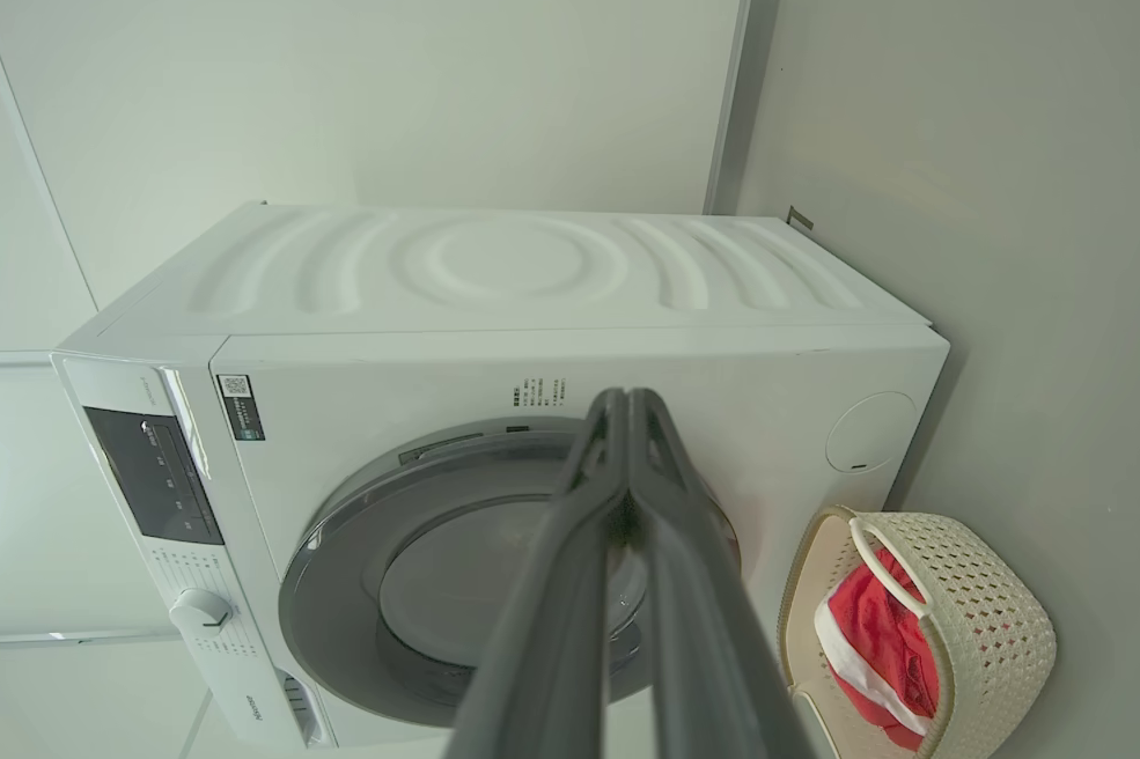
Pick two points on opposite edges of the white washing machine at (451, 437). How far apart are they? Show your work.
Actual span ≈ 79.9 cm
Opposite edges: (132, 531), (905, 306)
Span in pixels = √((905 - 132)² + (531 - 306)²) = 805 px
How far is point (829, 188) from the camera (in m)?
0.815
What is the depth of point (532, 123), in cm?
90.3
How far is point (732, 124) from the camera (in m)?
0.963
